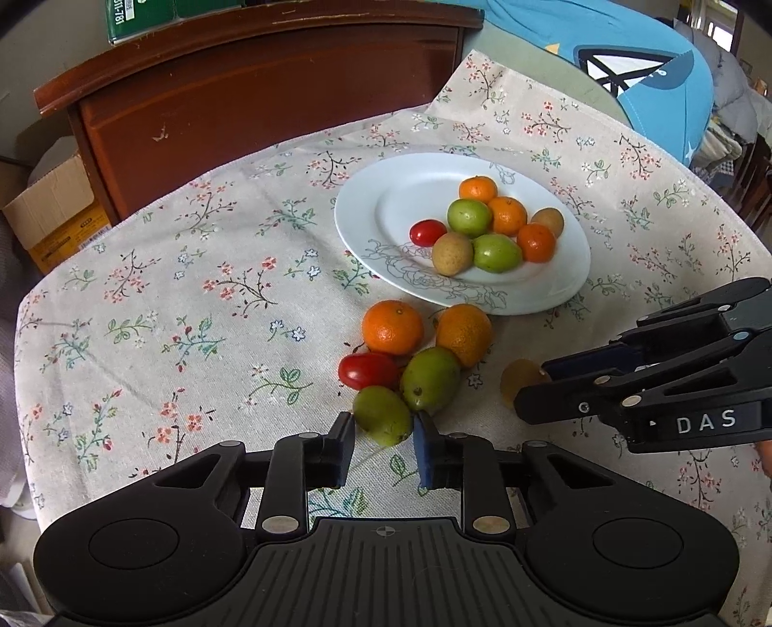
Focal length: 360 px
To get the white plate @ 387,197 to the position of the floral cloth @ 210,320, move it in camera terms 11 centimeters left, 11 centimeters down and 7 centimeters back.
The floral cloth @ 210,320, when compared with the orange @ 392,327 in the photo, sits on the left.
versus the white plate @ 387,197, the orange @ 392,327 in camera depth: closer
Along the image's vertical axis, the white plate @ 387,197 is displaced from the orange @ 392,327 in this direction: up.
